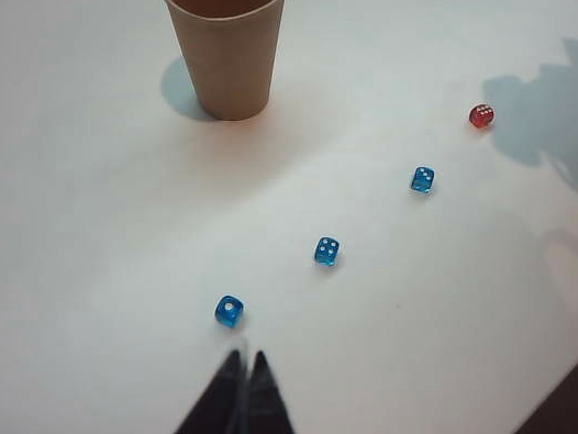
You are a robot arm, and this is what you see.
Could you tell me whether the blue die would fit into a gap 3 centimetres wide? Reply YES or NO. YES.
